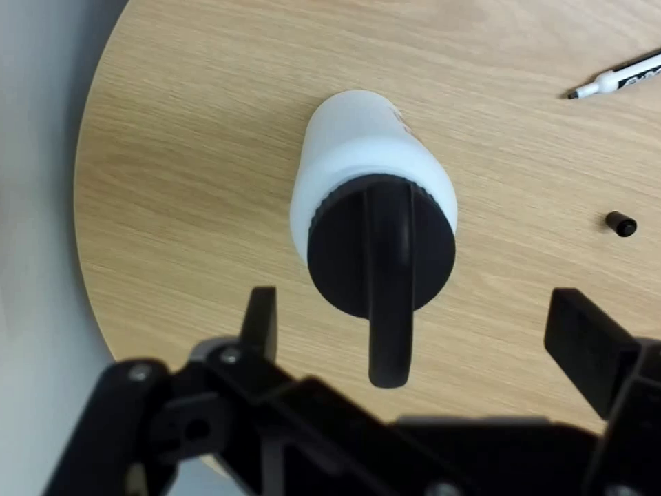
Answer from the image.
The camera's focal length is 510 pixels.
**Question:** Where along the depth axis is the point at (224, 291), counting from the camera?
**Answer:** Approximately 50.9 centimeters.

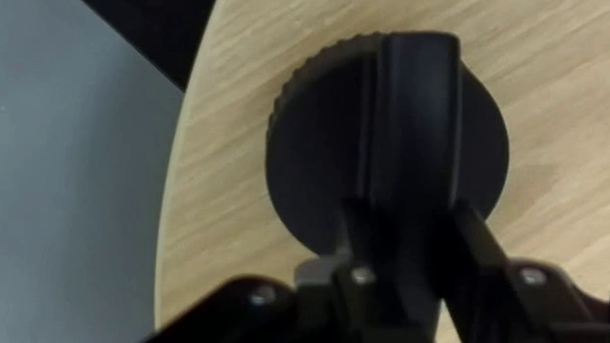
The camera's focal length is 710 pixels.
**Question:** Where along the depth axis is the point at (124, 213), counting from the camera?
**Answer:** Approximately 59.1 centimeters.

